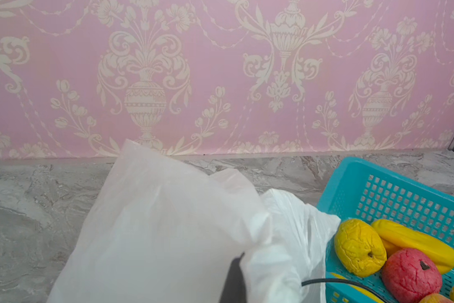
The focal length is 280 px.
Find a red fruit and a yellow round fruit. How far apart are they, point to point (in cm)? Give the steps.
Red fruit: pixel (411, 278), depth ≈ 40.0 cm
Yellow round fruit: pixel (358, 243), depth ≈ 42.8 cm
Gap in the image plane ≈ 7.3 cm
Depth gap = 42.8 - 40.0 = 2.8 cm
Distance = √(gap in the image plane² + depth gap²) = √(7.3² + 2.8²) = 7.8 cm
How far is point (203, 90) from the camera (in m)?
0.608
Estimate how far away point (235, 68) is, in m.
0.603
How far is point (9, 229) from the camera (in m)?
0.425
